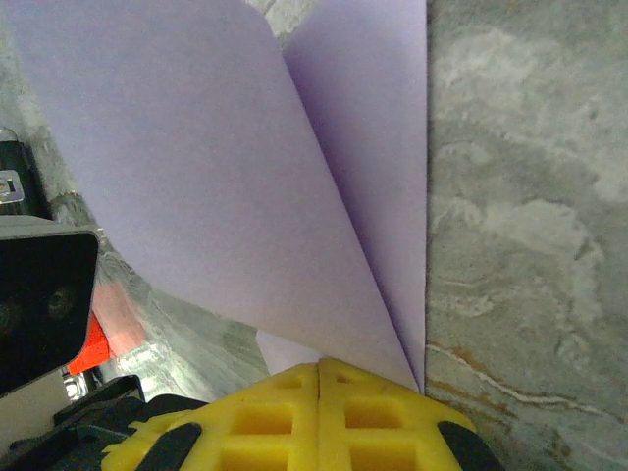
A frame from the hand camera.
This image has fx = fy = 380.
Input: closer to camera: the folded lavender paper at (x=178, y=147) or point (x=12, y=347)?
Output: folded lavender paper at (x=178, y=147)
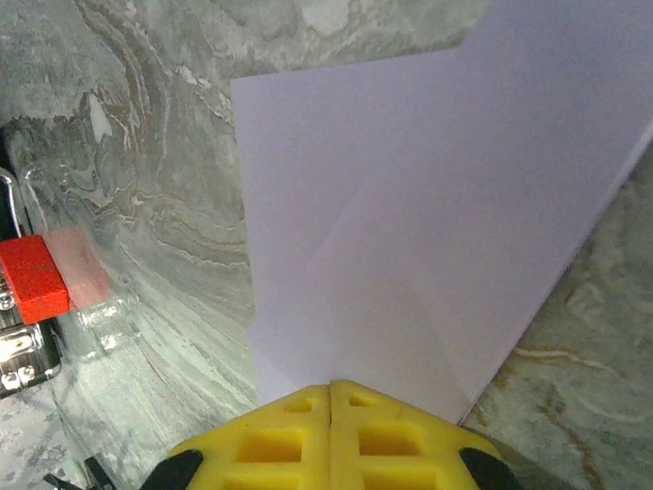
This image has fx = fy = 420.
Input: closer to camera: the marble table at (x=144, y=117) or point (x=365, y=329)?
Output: point (x=365, y=329)
